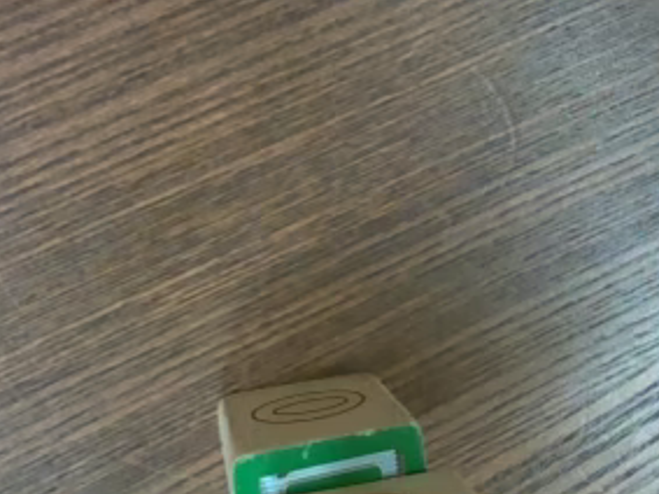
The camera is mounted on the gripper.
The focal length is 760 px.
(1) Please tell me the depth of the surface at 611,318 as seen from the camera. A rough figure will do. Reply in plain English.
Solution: Measured from the camera, the surface at 611,318 is 0.16 m away.
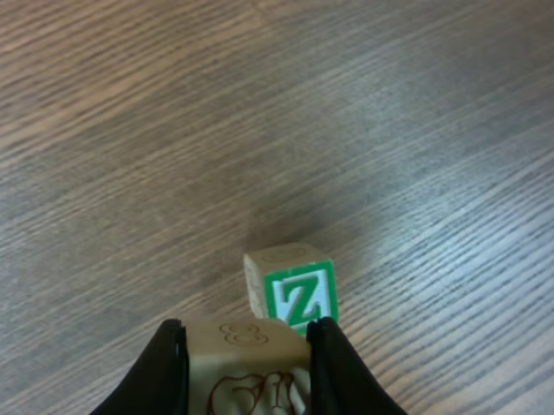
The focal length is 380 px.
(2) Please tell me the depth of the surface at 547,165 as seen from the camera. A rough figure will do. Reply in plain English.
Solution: Measured from the camera, the surface at 547,165 is 0.22 m away.
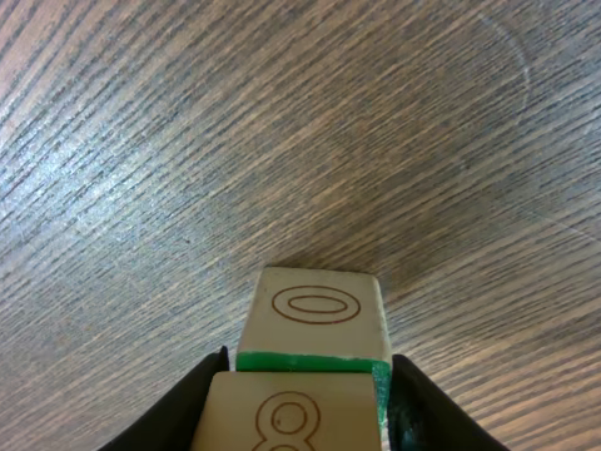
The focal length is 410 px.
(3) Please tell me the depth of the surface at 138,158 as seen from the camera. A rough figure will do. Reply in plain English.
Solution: Measured from the camera, the surface at 138,158 is 0.09 m away.
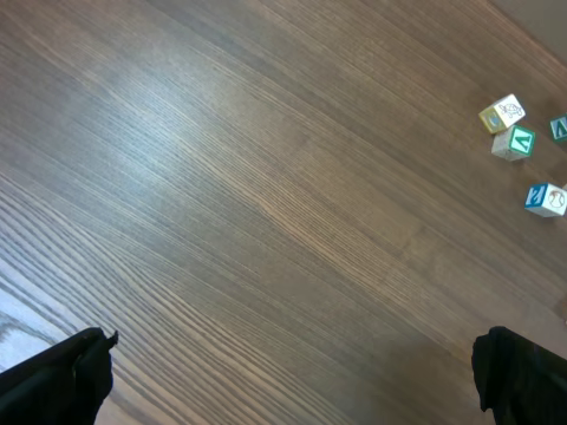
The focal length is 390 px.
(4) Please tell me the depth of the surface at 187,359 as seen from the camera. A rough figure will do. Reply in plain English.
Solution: Measured from the camera, the surface at 187,359 is 0.40 m away.
